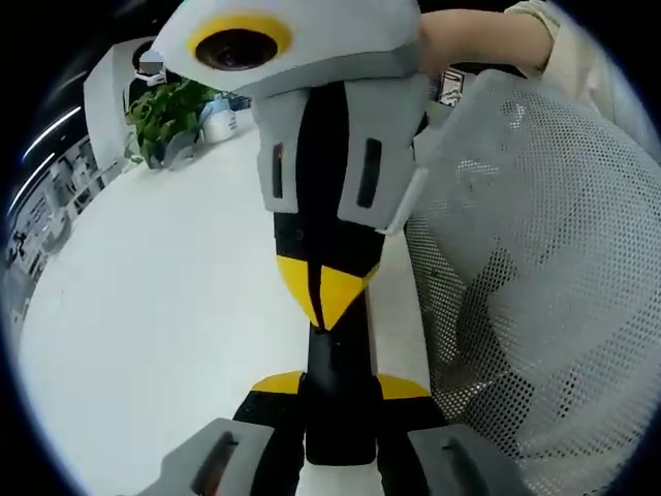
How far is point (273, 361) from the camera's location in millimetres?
136

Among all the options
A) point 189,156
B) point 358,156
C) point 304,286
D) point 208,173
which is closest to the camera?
point 358,156

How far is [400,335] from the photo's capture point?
0.478 ft

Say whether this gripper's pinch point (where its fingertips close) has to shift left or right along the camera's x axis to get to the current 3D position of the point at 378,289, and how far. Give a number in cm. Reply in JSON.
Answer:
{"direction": "right", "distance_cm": 3.2}

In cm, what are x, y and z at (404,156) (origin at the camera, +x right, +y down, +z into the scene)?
(2.2, -3.8, 6.7)

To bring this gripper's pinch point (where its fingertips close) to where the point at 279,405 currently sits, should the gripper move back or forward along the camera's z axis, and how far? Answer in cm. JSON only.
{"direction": "back", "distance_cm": 5.7}

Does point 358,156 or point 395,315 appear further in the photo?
point 395,315

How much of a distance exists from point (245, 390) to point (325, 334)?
70mm

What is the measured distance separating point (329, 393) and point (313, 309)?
4.8 centimetres

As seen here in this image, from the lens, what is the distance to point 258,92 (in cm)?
6.6

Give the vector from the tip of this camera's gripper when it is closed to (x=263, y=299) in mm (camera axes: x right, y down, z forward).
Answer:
(-61, -22, 46)

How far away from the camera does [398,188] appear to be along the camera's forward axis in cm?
7.3

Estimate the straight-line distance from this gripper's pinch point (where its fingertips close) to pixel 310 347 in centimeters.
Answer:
1.8

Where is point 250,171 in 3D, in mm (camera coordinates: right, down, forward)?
(-161, -166, 336)

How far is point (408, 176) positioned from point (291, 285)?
0.265ft

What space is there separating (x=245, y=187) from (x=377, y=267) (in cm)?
28.3

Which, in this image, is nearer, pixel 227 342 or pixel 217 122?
pixel 227 342

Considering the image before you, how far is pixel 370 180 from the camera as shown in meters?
0.078

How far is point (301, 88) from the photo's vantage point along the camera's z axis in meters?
0.068

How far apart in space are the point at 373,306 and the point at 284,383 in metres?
0.095

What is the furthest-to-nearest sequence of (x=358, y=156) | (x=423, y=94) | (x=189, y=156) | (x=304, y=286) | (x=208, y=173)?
(x=189, y=156) > (x=208, y=173) > (x=304, y=286) > (x=358, y=156) > (x=423, y=94)

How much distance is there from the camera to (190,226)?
0.235 metres

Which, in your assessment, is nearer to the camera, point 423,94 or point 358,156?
point 423,94

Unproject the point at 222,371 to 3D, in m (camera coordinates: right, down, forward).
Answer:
(-0.086, 0.077, 0.127)

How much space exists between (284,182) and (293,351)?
11.1 centimetres

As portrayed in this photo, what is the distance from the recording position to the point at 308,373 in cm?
11.6

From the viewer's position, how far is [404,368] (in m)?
0.130
